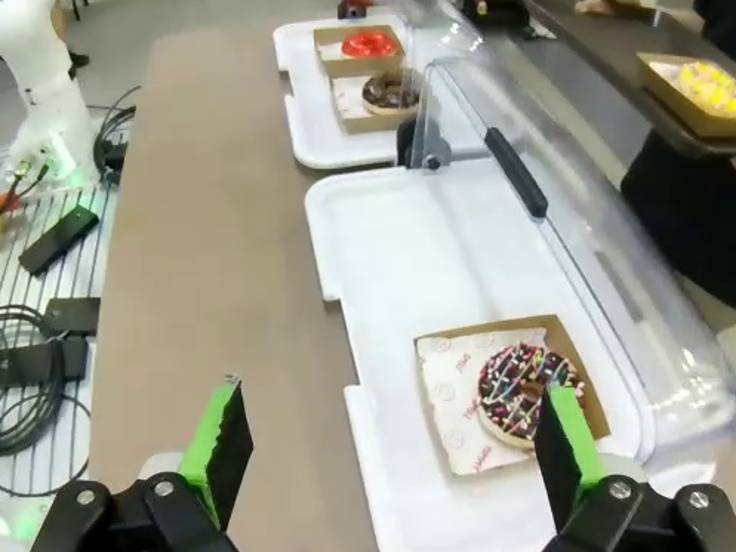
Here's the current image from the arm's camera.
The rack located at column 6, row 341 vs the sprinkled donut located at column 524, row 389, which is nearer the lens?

The sprinkled donut.

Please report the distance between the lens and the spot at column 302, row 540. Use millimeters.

It's 384 mm away.

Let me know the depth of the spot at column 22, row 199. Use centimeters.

Maybe 84.9 cm.

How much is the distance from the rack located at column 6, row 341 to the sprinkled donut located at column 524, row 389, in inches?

About 27.5 in, straight-line.

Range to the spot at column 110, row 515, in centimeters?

It's about 9.4 cm away.

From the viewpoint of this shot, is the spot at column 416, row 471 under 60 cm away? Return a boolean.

True

